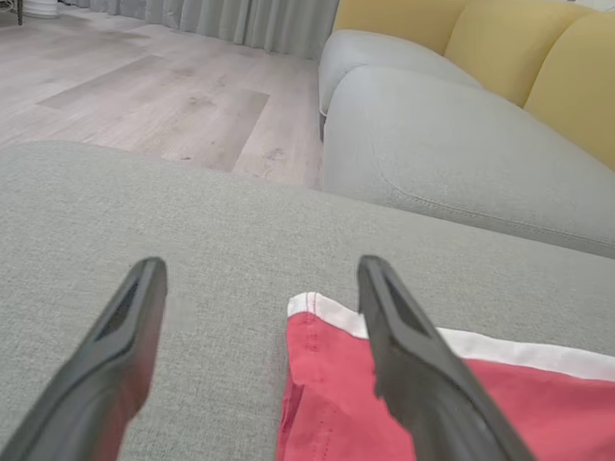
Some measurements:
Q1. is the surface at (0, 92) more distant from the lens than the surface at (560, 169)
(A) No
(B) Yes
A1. B

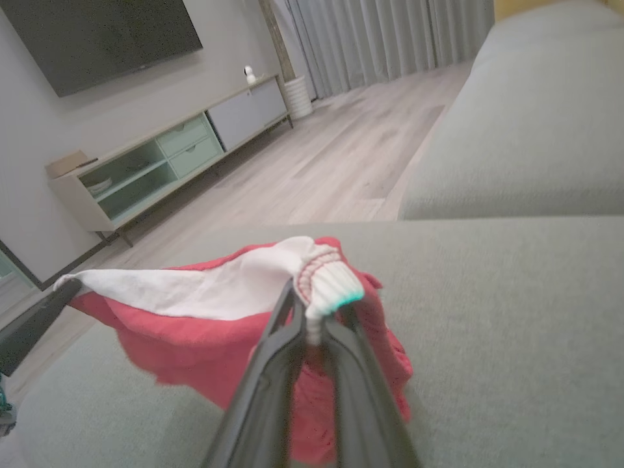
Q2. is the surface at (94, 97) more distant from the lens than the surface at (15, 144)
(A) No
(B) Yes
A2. B

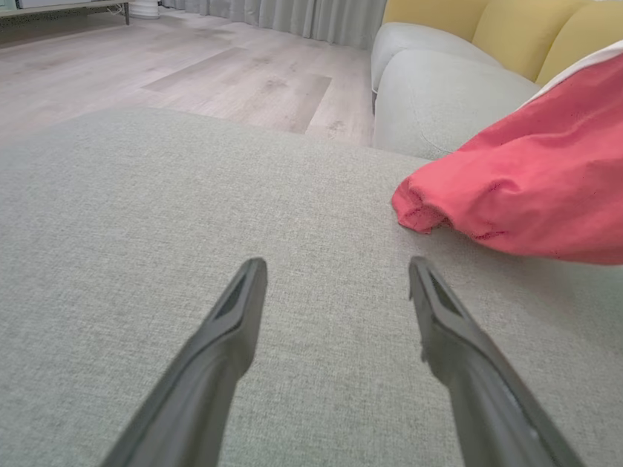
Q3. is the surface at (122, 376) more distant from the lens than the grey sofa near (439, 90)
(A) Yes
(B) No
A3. B

